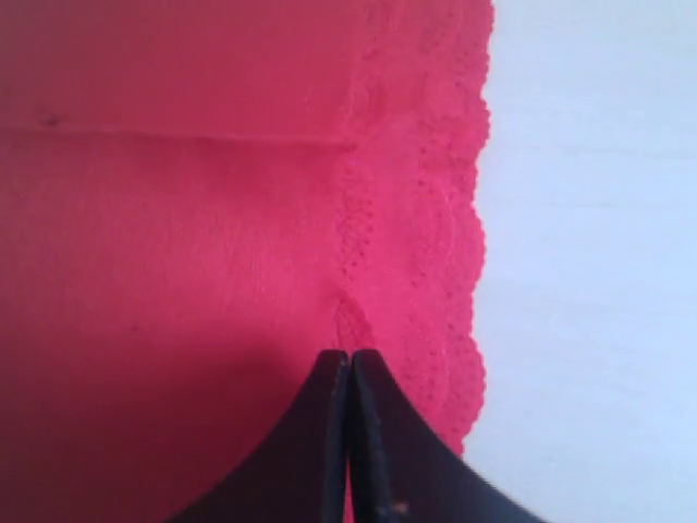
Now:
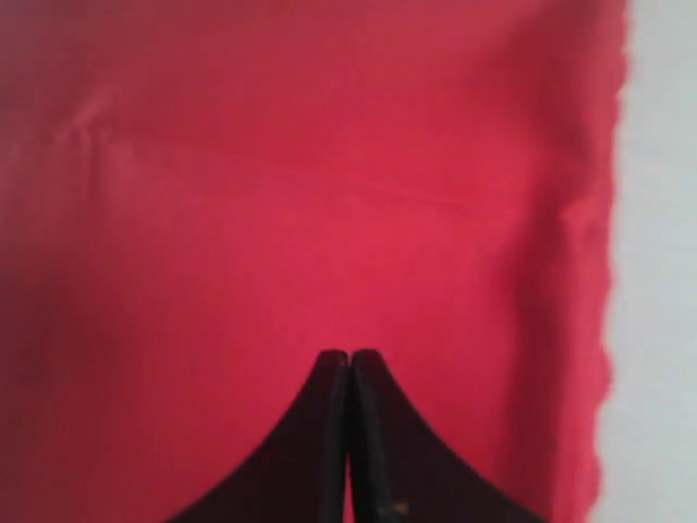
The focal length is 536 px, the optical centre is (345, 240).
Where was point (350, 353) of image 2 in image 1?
on the gripper
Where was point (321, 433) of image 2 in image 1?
on the gripper
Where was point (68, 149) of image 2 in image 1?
out of view
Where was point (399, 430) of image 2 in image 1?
on the gripper
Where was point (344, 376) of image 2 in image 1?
on the gripper
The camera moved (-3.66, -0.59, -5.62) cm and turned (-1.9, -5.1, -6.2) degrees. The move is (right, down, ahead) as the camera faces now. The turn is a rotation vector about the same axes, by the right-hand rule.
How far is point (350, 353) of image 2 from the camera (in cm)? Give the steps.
In image 1: it moves with the camera, so can't triangulate
Depth ≈ 20.5 cm
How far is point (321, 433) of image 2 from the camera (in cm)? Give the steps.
In image 1: it moves with the camera, so can't triangulate
Depth ≈ 8.2 cm
